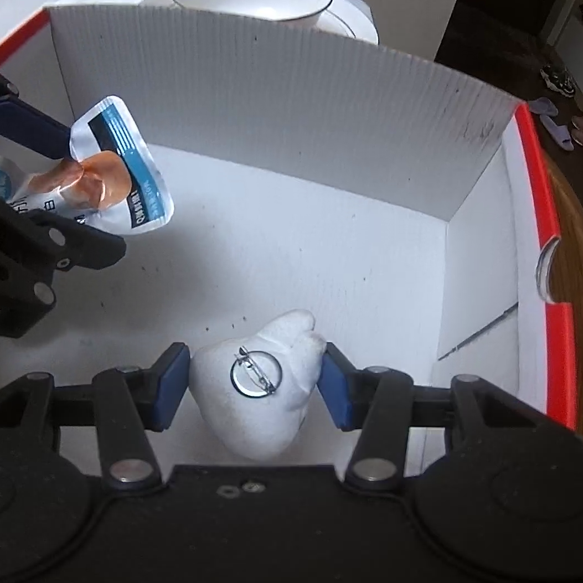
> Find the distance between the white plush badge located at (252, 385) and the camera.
0.132 m
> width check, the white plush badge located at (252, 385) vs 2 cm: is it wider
Yep
